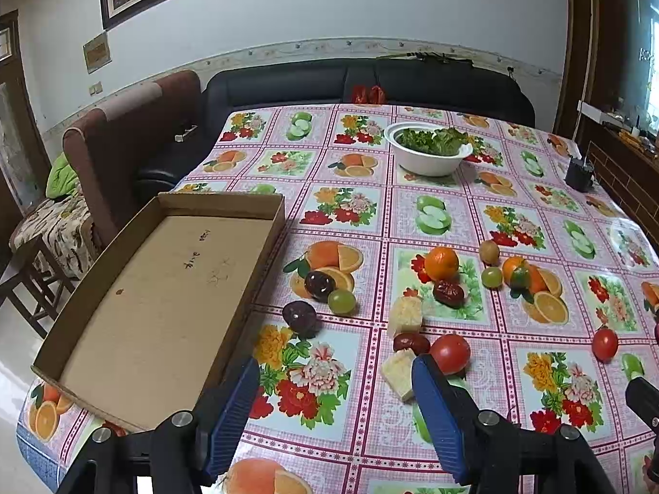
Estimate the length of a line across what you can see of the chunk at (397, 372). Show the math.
Actual span ≈ 3.3 cm
Opposite edges: (396, 395), (398, 350)
Apparent span = √((398 − 396)² + (395 − 350)²) = 45 px
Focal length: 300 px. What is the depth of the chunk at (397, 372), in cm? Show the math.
Depth = focal length × actual span / apparent span = 300 × 3.3 / 45 = 22.0 cm
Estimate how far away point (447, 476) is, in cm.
16.6
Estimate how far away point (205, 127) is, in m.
1.446
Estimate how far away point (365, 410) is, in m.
0.210
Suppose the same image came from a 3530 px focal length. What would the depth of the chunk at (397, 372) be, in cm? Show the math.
Depth = focal length × actual span / apparent span = 3530 × 3.3 / 45 = 258.9 cm
